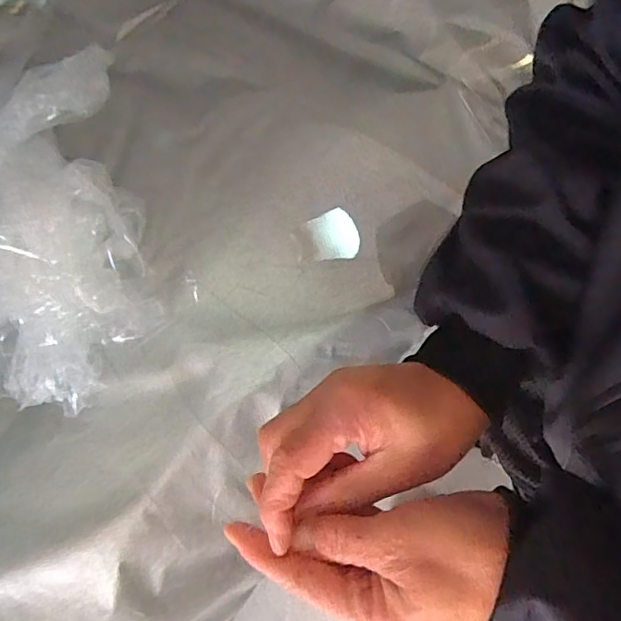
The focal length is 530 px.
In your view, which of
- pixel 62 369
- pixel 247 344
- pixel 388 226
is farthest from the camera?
pixel 388 226

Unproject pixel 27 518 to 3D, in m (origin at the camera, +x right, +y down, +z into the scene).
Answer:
(-0.211, 0.155, 0.396)

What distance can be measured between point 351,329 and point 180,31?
0.379 m

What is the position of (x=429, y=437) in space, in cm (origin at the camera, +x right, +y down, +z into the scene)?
(5.8, 6.1, 25.5)

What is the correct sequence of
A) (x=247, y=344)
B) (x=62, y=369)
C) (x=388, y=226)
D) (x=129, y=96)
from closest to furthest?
1. (x=62, y=369)
2. (x=247, y=344)
3. (x=388, y=226)
4. (x=129, y=96)

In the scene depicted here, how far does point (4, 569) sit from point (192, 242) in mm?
281

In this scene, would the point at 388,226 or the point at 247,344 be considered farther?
the point at 388,226

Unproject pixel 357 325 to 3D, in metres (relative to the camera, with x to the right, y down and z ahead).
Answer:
(0.041, 0.013, 0.450)

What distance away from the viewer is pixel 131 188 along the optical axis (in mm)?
475

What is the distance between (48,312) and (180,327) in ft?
0.318

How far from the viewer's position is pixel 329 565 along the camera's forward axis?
252mm

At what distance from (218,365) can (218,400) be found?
27 mm

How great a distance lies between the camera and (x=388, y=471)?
10.26 inches

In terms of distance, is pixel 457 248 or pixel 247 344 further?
pixel 247 344

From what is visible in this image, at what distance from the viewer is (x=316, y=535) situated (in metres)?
0.255

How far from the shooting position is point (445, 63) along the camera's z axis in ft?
1.751

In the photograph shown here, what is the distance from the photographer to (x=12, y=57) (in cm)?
56.1

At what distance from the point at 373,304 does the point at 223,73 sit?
0.282 metres

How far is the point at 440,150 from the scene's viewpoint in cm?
50.0

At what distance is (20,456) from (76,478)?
0.175ft

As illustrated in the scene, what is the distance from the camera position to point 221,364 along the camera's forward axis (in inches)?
16.52

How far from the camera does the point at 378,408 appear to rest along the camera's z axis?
0.254m

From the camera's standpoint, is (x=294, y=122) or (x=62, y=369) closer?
(x=62, y=369)
